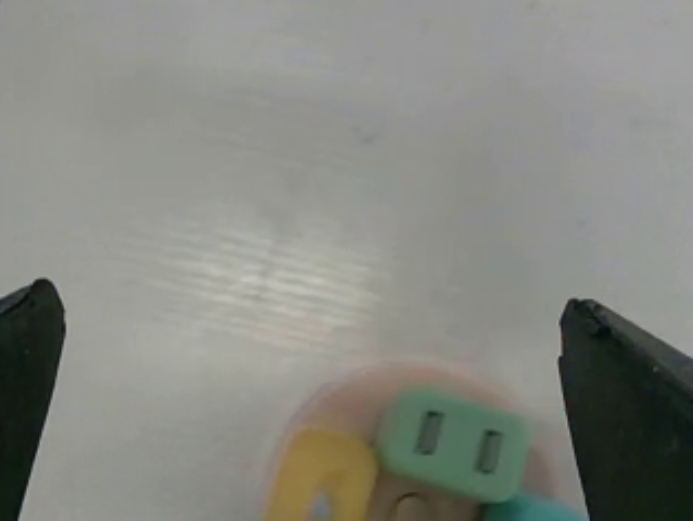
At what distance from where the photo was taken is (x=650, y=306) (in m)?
0.34

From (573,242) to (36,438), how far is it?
243mm

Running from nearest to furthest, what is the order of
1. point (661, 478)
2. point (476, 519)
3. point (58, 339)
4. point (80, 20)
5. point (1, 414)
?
point (661, 478), point (1, 414), point (58, 339), point (476, 519), point (80, 20)

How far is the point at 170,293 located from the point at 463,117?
0.439 ft

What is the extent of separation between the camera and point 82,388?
1.061 ft

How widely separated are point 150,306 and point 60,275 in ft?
0.12

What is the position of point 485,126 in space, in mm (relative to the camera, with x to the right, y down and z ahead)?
(55, -54, 342)

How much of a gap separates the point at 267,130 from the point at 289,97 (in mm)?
16

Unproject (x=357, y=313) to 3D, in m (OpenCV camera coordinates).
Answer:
(0.004, 0.020, 0.331)

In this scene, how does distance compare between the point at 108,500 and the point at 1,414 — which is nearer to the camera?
the point at 1,414

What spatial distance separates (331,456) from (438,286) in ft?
0.32

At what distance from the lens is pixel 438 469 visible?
253 millimetres

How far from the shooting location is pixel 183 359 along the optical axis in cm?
32.6

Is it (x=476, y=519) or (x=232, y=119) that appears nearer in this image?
(x=476, y=519)

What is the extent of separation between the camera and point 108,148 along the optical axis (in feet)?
1.10

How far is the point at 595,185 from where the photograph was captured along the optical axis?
341 mm

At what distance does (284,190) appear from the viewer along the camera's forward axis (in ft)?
1.10

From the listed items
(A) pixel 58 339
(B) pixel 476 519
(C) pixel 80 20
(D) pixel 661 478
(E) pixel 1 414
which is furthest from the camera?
(C) pixel 80 20

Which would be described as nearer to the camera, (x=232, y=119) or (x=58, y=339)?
(x=58, y=339)

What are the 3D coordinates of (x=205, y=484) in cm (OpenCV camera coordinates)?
(-5.2, 8.2, 32.1)

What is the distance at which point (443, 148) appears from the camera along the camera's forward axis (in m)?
0.34

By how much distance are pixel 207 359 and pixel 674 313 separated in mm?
181

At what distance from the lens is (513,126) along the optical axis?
1.125 feet
